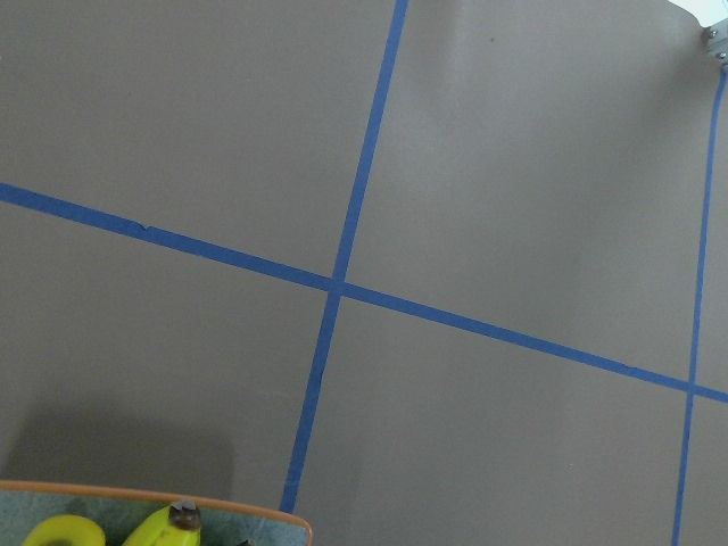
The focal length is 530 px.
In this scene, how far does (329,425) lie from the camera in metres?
0.375

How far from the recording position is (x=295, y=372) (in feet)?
1.204

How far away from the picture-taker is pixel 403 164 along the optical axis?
0.416 metres

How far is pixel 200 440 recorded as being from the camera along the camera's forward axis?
33.8 cm

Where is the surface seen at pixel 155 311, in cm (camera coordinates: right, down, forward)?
(-13.1, 2.3, 33.2)

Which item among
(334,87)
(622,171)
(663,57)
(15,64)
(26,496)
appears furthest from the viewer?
(663,57)

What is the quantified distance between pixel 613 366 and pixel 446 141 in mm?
265

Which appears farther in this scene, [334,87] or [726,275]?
[726,275]

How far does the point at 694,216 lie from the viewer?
563 millimetres

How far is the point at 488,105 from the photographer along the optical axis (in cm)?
45.5

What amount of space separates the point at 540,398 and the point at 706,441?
23.1cm

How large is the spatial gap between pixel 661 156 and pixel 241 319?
0.461m

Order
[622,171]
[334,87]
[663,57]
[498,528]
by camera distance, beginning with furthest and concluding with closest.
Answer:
1. [663,57]
2. [622,171]
3. [498,528]
4. [334,87]

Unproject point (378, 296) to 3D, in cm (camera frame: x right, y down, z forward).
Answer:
(1.1, 1.6, 39.8)

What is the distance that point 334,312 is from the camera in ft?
1.255

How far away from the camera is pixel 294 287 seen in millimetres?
371

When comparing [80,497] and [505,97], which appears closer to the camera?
[80,497]

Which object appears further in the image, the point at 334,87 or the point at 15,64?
the point at 334,87

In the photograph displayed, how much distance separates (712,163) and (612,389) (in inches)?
11.50

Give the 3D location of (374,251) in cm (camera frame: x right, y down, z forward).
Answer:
(0.8, -1.8, 40.0)

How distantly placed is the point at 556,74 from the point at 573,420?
1.041 feet

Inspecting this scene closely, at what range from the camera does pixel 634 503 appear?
1.620 ft

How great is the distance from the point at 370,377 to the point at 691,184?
1.388ft
